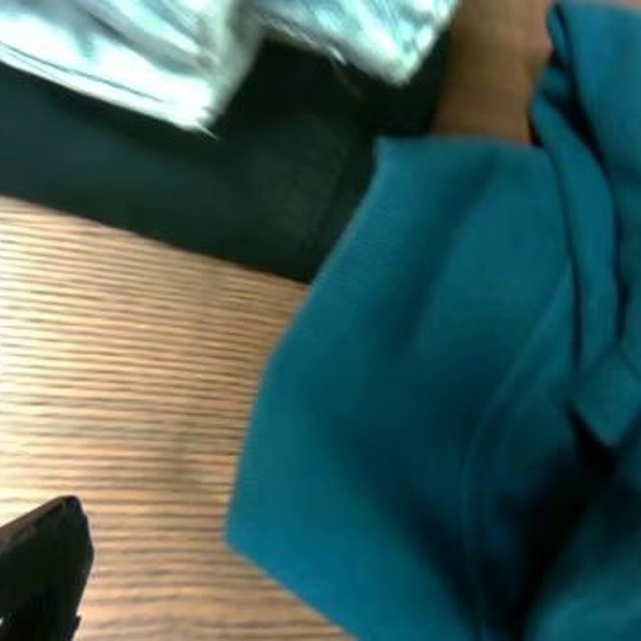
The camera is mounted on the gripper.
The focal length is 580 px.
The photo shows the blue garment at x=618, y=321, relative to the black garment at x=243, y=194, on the right.
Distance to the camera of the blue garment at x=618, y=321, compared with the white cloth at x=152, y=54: farther.
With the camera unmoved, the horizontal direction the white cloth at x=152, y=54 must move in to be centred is right.
